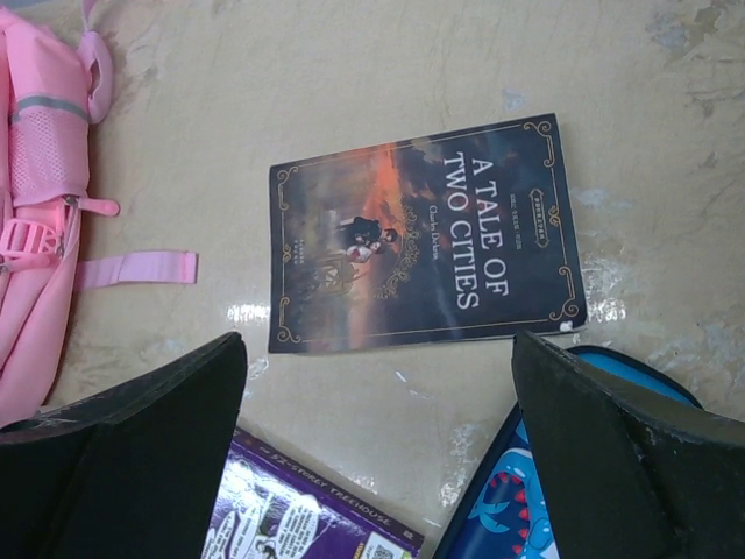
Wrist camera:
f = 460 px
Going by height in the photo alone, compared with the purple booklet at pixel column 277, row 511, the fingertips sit higher.
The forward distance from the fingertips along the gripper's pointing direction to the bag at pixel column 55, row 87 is 300 mm.
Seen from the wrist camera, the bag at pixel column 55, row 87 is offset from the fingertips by 281 mm left.
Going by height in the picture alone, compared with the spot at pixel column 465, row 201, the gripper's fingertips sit lower.
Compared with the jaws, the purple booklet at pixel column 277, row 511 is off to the left.
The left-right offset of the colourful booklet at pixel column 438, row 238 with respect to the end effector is 39 mm right.
